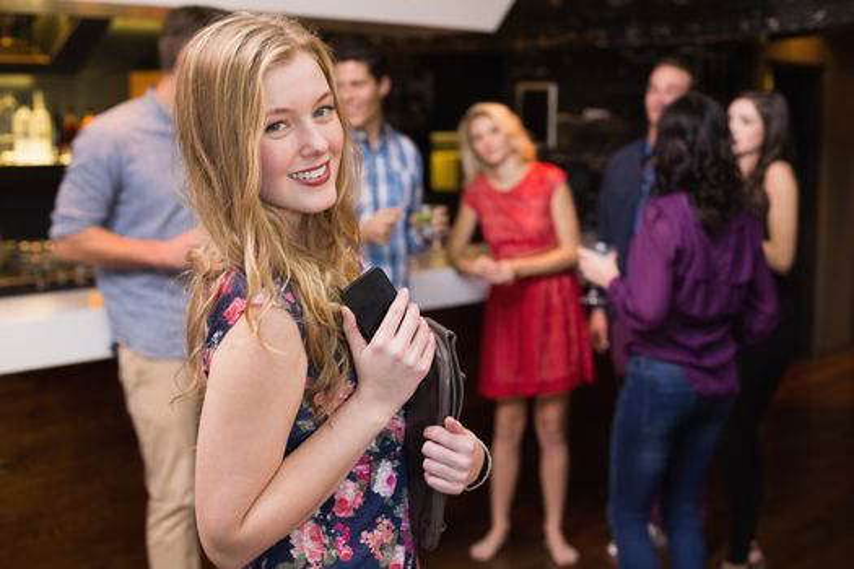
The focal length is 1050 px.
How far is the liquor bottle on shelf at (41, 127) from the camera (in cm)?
553.9
